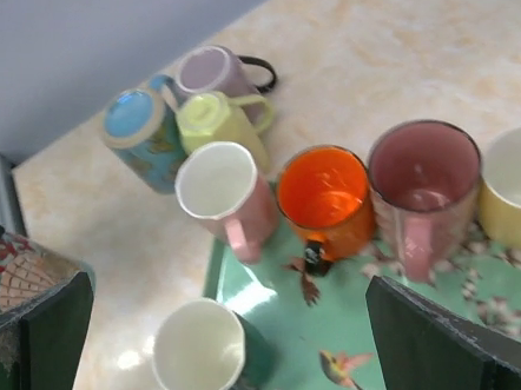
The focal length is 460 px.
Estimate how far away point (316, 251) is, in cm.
41.3
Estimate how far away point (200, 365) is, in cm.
41.4
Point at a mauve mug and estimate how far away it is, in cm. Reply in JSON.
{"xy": [423, 164], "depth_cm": 40.0}
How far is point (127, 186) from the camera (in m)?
0.63
